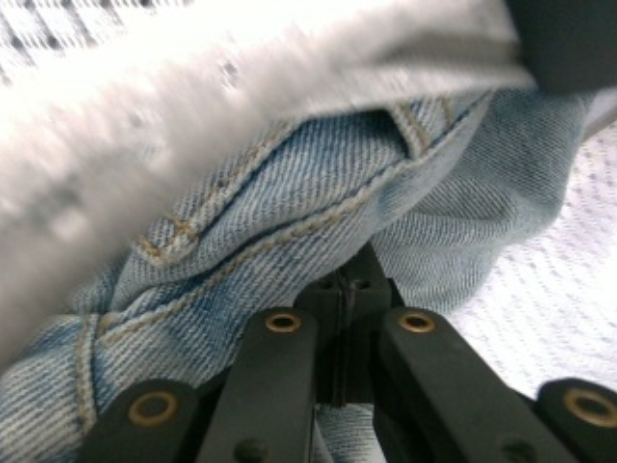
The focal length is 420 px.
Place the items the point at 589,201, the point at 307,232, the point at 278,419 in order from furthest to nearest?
the point at 589,201
the point at 307,232
the point at 278,419

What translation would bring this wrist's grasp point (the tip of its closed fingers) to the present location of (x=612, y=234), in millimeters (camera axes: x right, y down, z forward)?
(100, -7, 34)

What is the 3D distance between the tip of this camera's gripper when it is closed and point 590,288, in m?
0.09

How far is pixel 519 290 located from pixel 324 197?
0.284ft

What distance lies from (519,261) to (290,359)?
10.4 centimetres

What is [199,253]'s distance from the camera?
0.263ft

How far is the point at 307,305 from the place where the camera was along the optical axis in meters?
0.08

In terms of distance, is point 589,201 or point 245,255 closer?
point 245,255

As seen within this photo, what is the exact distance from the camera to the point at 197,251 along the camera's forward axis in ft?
0.26

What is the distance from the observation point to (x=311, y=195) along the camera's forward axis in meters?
0.08

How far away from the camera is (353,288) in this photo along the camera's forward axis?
8.1cm

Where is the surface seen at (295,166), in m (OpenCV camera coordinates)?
(-0.003, -0.014, 0.092)

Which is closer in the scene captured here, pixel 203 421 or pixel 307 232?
pixel 203 421

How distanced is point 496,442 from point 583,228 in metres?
0.13

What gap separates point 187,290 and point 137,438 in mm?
35

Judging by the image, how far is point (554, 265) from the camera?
0.463 ft

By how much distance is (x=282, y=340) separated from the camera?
0.07 metres

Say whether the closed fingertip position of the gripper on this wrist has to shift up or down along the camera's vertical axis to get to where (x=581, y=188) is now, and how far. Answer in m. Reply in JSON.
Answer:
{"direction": "up", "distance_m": 0.023}

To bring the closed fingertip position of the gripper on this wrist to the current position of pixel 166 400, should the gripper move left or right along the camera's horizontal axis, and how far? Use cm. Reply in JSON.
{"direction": "left", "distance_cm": 2.2}

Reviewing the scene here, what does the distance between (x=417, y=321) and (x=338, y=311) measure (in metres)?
0.01

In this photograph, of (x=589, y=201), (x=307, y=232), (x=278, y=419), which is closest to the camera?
(x=278, y=419)

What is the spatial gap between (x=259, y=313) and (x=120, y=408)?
27 mm

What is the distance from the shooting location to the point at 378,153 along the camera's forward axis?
0.287ft

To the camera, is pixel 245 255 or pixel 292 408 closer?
pixel 292 408

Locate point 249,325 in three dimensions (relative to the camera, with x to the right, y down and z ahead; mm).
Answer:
(-10, 16, 71)

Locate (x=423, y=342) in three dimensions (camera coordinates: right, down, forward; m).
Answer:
(0.018, 0.018, 0.067)

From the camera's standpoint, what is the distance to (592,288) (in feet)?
0.45
